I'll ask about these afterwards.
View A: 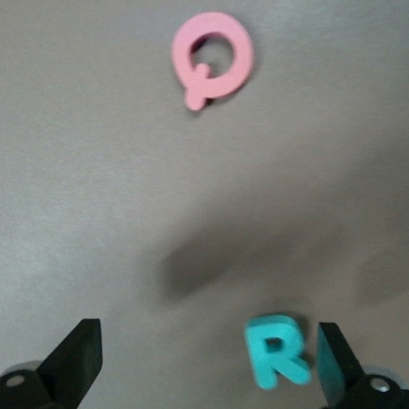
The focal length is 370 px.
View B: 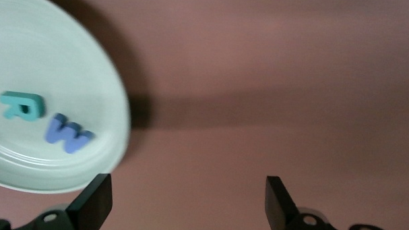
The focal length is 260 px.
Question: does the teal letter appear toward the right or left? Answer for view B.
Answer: left

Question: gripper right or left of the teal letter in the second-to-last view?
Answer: left

